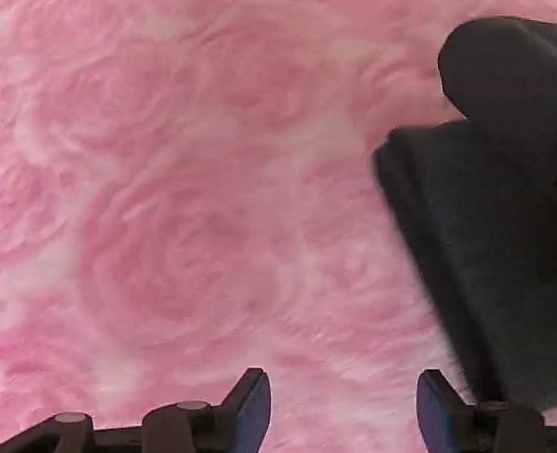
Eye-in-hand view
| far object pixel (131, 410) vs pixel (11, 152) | Pixel (11, 152). |
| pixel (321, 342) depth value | 27.7 centimeters. |
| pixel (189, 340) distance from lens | 28.1 centimeters. |
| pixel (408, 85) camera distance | 38.1 centimeters. |
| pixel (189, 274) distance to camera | 30.4 centimeters. |
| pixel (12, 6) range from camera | 47.0 centimeters. |
